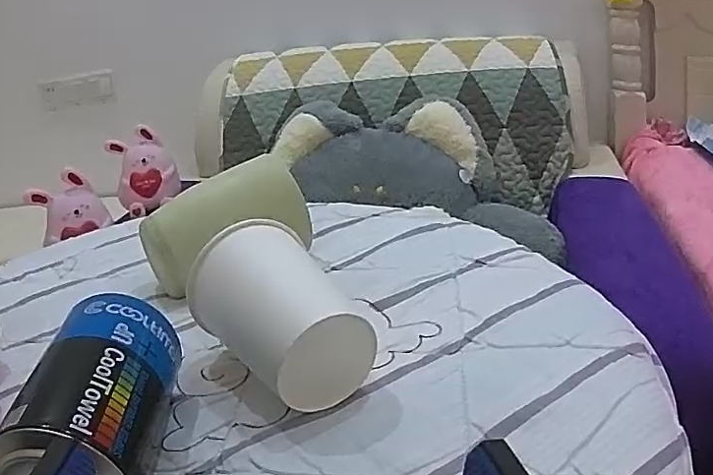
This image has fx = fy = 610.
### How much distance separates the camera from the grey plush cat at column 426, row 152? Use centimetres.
94.5cm from the camera.

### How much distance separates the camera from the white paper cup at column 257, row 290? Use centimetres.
28.4cm from the camera.

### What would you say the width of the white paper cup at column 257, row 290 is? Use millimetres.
Probably around 56mm.

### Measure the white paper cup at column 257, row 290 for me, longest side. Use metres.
Approximately 0.106m.

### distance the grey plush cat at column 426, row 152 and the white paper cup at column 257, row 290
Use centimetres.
74.1cm

